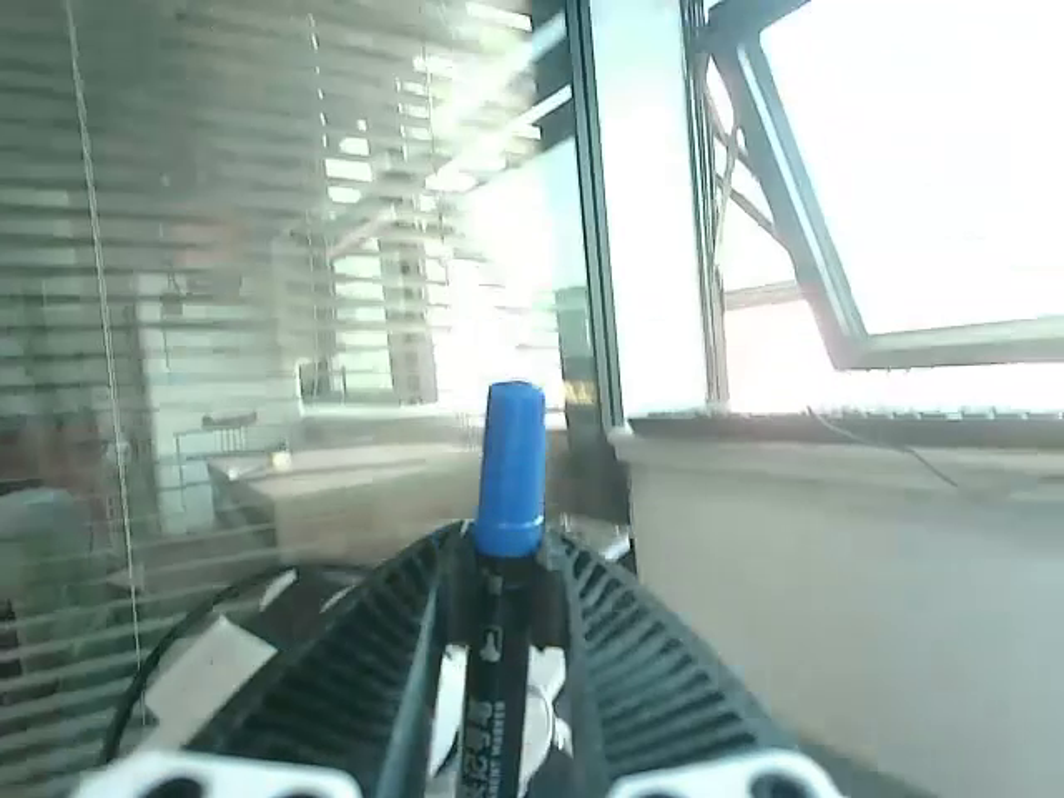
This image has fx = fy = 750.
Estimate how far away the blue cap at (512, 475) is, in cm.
11.7
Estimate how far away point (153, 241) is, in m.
0.69
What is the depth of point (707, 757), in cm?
7.9
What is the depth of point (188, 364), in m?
0.70
